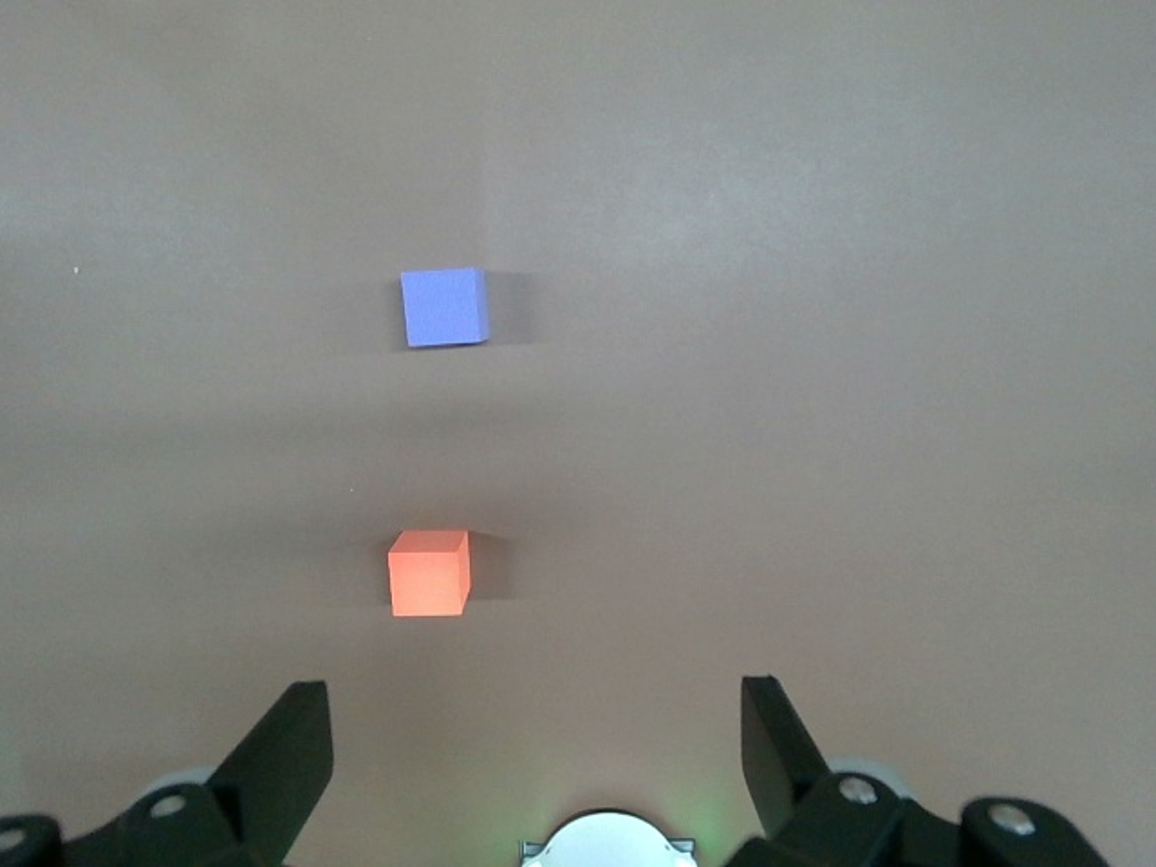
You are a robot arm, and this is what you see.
### What's the distance between the blue block @ [447, 311] and the orange block @ [427, 559]? Roughly is fine.
22 centimetres

### The orange block @ [427, 559] — how wide is it in reality? Roughly is fine.
7 centimetres

### What gripper opening do I need for the blue block @ [447, 311]? Roughly is fine.
7 centimetres

### I'd like the distance from the camera to the blue block @ [447, 311]. Roughly is fine.
58 centimetres

